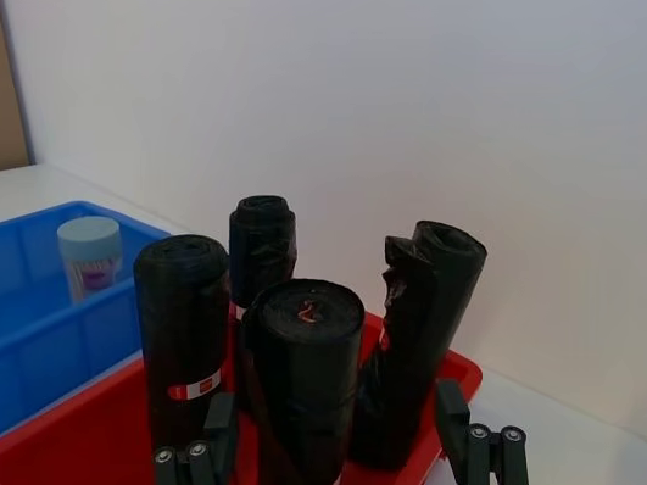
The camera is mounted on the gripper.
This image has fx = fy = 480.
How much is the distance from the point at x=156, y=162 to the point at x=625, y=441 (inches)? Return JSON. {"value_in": 22.3}
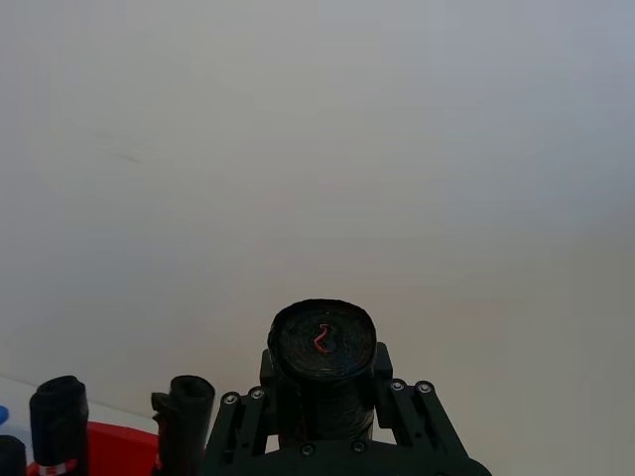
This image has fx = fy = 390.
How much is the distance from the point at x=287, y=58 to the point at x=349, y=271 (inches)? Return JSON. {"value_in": 9.0}
